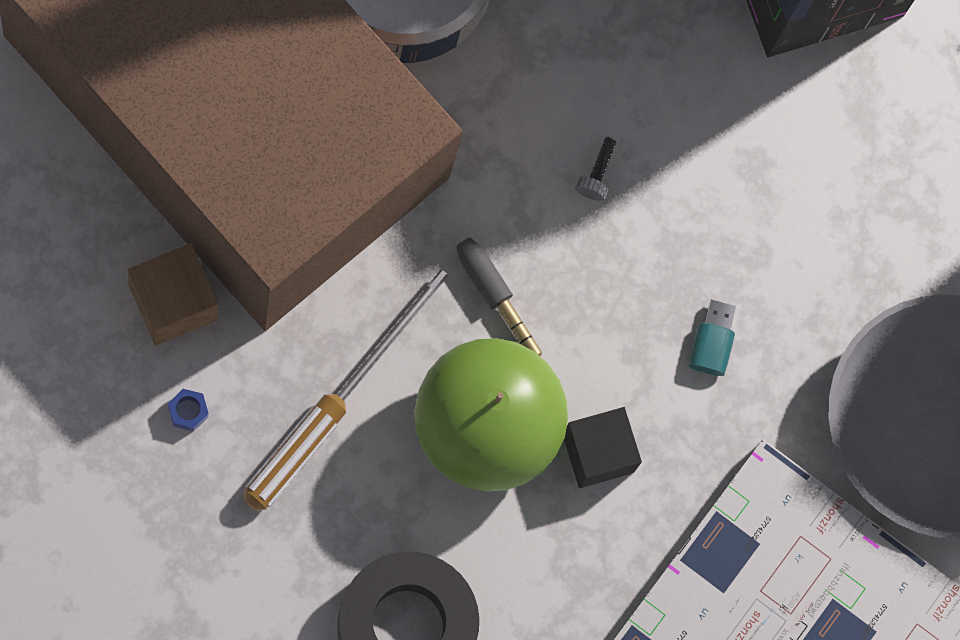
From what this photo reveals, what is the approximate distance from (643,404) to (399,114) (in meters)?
0.177

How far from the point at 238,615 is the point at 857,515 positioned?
277 millimetres

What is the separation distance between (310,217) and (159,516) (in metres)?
0.153

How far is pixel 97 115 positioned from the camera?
1402mm

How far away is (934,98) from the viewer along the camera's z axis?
4.884ft

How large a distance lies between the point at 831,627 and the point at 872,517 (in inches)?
2.33

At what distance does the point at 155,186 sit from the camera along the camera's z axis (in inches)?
55.37

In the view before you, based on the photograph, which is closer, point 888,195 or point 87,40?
point 87,40

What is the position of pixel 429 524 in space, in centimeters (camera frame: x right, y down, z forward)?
(-2.2, 9.1, 142.0)

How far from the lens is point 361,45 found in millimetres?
1389

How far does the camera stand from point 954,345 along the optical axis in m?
1.454

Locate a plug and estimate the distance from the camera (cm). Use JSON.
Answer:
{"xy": [714, 340], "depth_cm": 144.1}

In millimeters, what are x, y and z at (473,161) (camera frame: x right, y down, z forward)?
(-3, -72, 1461)

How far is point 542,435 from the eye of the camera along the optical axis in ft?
4.526

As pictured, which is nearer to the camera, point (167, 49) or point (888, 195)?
point (167, 49)

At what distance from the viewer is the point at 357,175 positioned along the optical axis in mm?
1375

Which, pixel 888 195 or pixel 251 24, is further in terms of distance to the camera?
pixel 888 195

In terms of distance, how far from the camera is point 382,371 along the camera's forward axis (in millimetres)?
1435
